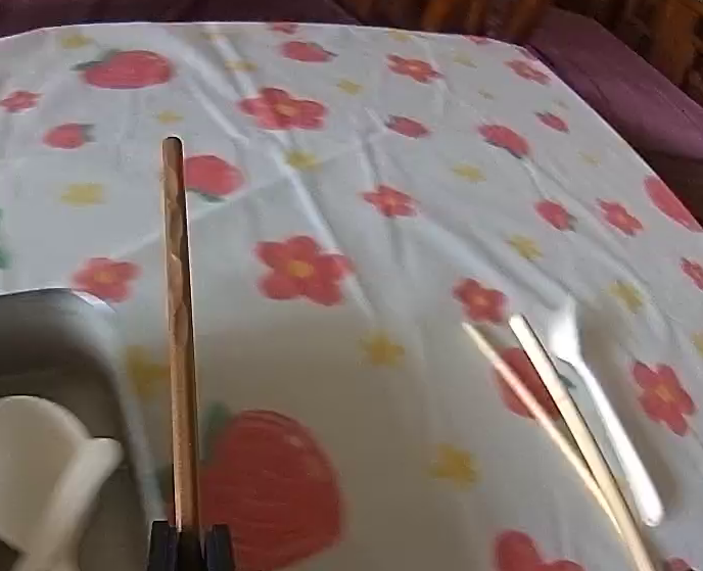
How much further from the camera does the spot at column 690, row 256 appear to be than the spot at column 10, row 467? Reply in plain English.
Around 29 cm deeper.
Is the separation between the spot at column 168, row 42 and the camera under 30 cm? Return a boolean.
False
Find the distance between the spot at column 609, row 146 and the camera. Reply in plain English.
60 cm, roughly.
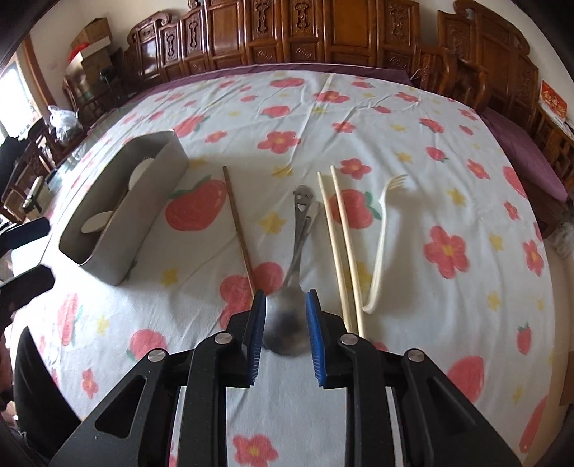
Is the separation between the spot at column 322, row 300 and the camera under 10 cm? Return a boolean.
False
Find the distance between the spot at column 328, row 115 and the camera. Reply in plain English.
31 cm, roughly.
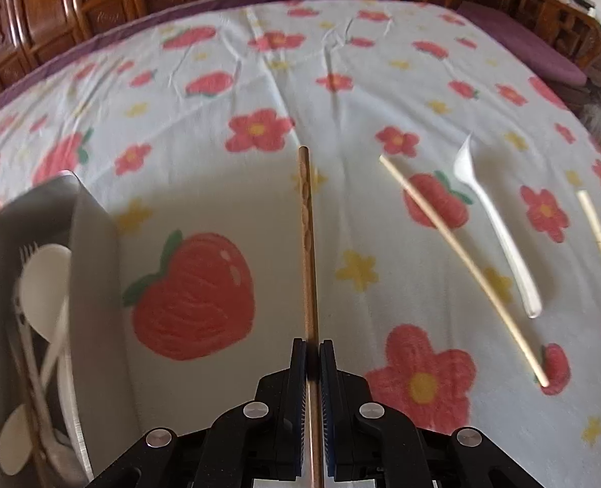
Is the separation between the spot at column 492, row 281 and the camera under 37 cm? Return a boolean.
True
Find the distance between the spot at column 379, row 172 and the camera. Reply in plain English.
21 cm, roughly.
